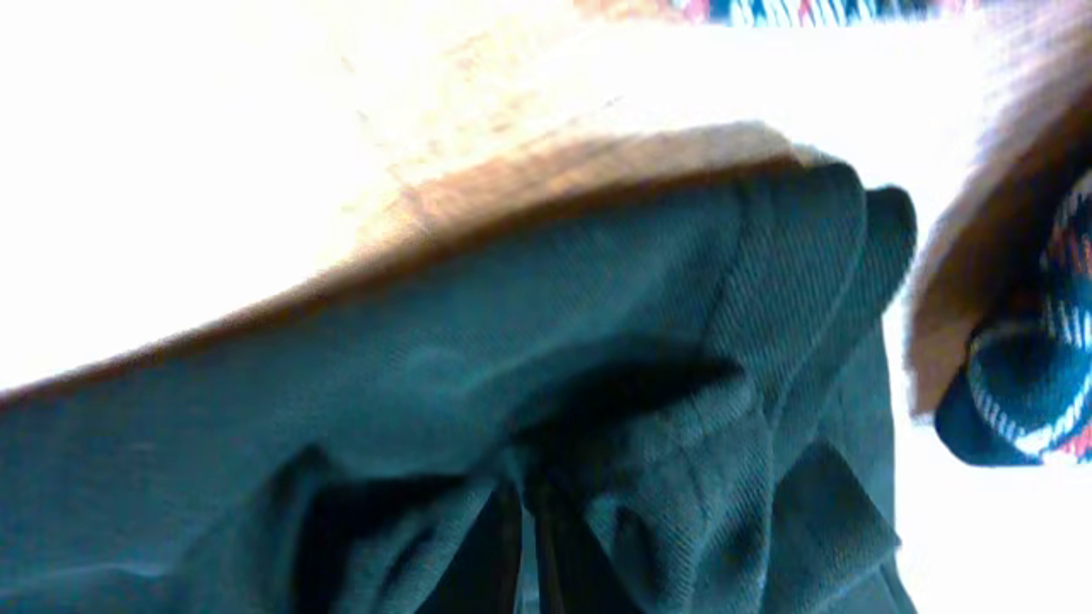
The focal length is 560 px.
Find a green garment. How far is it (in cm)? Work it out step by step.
Location: (616, 376)
Opposite edges: (43, 389), (888, 389)
Apparent span = 888 - 43 = 845 px
Actual span ≈ 16.8 cm
Distance = focal length · actual span / apparent span = 560 · 16.8 / 845 = 11.1 cm
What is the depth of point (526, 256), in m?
0.09
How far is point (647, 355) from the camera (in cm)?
10.4
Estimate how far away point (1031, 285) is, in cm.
11.3
